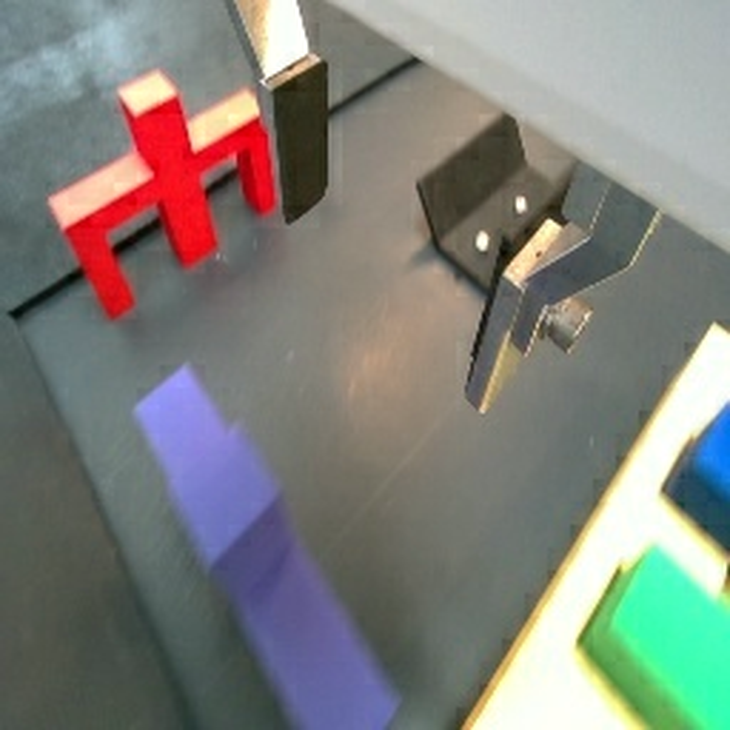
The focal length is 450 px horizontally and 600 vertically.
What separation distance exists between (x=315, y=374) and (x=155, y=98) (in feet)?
0.558

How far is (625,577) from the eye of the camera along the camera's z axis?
0.578 feet

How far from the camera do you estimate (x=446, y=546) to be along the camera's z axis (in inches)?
9.96

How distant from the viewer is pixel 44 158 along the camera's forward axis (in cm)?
33.7

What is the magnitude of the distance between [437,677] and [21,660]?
0.185 metres

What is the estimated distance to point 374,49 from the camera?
0.469 metres

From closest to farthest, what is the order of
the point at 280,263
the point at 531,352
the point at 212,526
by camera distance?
1. the point at 212,526
2. the point at 531,352
3. the point at 280,263

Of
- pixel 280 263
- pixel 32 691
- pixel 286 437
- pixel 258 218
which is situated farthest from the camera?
pixel 258 218

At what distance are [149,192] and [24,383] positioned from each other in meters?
0.124

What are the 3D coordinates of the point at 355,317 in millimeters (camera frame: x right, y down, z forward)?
(-1, -28, 330)

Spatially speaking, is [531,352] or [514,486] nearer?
[514,486]

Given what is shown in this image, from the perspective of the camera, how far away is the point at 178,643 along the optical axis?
0.760 feet

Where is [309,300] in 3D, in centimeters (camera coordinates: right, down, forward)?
(-3.6, -3.8, 33.9)

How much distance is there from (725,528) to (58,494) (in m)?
0.327

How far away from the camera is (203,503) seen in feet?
0.523

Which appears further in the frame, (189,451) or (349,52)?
(349,52)

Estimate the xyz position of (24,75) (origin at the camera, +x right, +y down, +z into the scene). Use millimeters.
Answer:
(-248, -164, 331)

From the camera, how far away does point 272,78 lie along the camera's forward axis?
0.396 ft

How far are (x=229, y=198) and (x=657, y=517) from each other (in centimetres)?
35.7

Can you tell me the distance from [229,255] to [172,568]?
19.1 centimetres

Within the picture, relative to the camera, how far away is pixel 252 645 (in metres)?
0.231

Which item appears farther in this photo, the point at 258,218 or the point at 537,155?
the point at 537,155

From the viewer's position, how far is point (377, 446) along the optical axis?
0.282m
